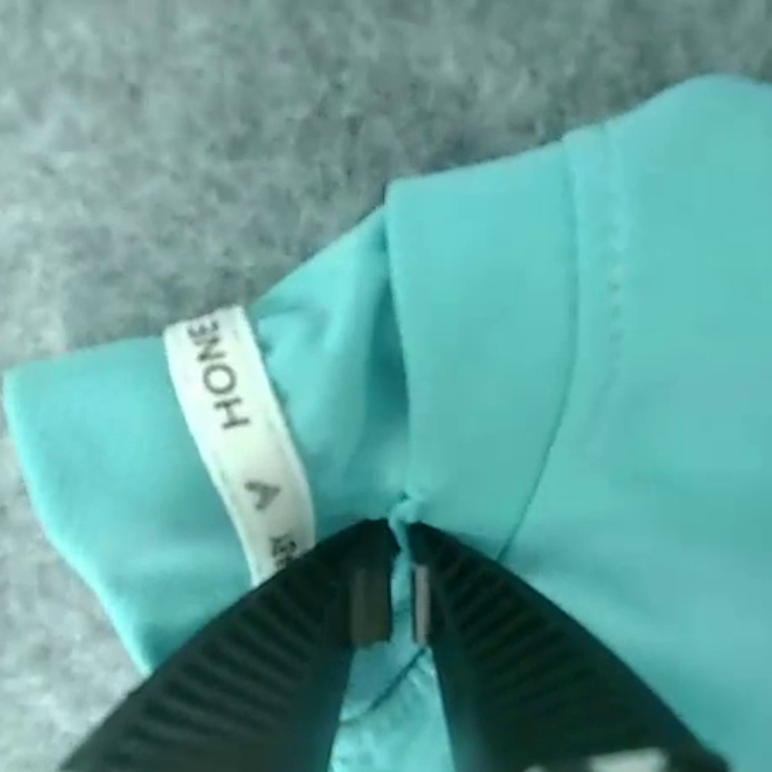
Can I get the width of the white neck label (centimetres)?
1 cm

